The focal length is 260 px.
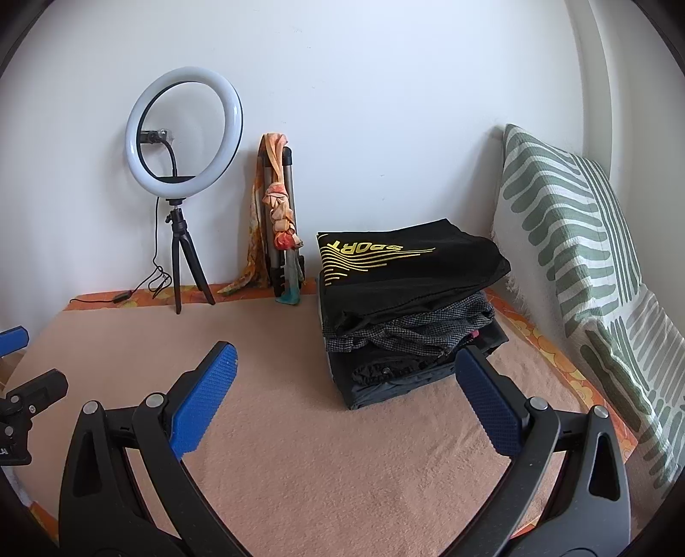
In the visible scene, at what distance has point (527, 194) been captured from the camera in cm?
49.7

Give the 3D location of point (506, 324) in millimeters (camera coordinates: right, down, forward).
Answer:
(335, 106, 461)

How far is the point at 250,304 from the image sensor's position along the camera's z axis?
52.5cm

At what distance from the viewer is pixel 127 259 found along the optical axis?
487 mm

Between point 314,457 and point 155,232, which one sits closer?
point 314,457

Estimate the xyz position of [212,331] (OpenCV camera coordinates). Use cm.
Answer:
(-23.7, 10.7, 43.6)

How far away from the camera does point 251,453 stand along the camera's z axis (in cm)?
24.4

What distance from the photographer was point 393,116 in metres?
0.507

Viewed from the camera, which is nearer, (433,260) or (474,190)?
(433,260)

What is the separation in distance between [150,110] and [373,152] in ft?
1.687

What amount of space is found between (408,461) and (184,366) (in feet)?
1.144

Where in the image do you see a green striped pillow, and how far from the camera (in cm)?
(570, 240), 40.8 cm

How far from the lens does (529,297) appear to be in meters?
0.498

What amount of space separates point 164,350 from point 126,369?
0.278ft

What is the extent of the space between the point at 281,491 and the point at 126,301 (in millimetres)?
568

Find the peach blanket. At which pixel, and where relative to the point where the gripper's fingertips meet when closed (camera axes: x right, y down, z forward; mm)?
(300, 429), offset (-53, 156, 155)

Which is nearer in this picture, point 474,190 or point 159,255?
point 159,255

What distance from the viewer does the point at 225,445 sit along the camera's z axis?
0.808ft

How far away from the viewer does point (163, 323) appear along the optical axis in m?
0.444
